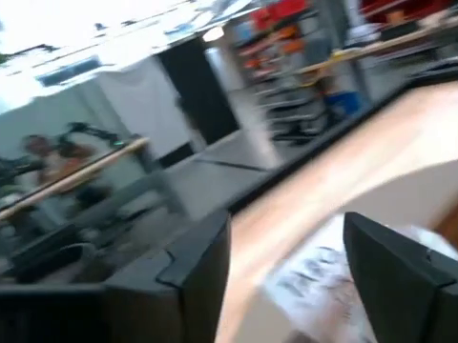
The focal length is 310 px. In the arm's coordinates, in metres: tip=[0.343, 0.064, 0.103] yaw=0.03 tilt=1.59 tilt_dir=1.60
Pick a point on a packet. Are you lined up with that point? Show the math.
Packet: at (321, 276)
Where the gripper would land if lowered straight down: (319, 309)
Gap right in the picture ≈ 0.004 m
Gap up in the picture ≈ 0.020 m
Picture right, in the arm's axes = (cos(yaw), sin(yaw)) = (cos(0.03), sin(0.03)) = (1.000, 0.030)
Picture up, in the arm's axes = (-sin(yaw), cos(yaw)) = (-0.030, 1.000)
Move = gap right × picture right + gap up × picture up = 0.004 × (1.000, 0.030) + 0.020 × (-0.030, 1.000) = (0.003, 0.020) m
New position = tip + move = (0.343, 0.064) + (0.003, 0.020) = (0.346, 0.084) m
Distance to move = √(0.003² + 0.020²) = 0.02022 m
Lined up (within 0.02 m)? 0.02022 ≥ 0.02, so no
